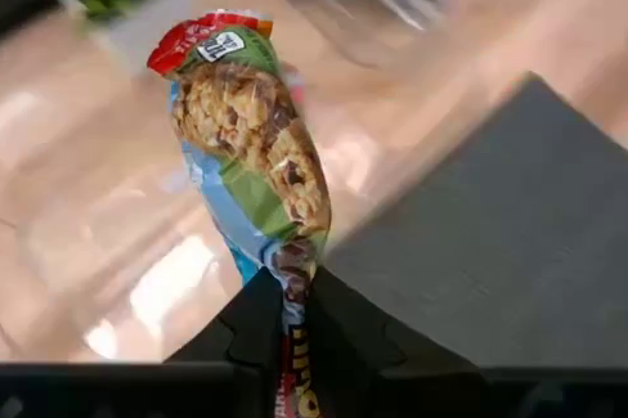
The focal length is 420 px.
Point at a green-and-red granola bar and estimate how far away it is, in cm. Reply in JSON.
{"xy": [252, 131], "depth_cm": 9.3}
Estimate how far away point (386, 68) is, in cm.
31.9
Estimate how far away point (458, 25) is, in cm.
33.3
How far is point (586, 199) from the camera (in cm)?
29.5
